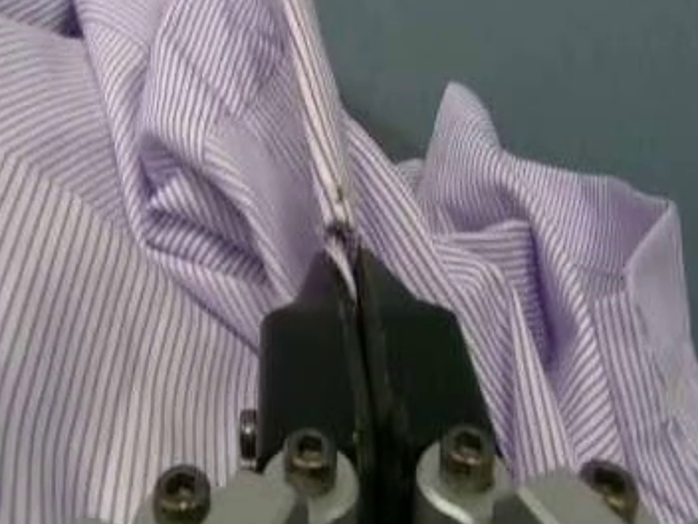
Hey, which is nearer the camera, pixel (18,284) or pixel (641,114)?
pixel (18,284)
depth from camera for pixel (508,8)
about 0.372 meters
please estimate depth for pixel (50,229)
about 0.149 meters
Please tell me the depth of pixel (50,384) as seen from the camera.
about 0.135 meters
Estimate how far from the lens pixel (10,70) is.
about 0.183 meters
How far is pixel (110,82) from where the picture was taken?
about 0.195 meters
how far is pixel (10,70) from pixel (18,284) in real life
about 0.069 meters
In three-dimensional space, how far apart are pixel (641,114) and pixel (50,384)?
about 0.336 meters
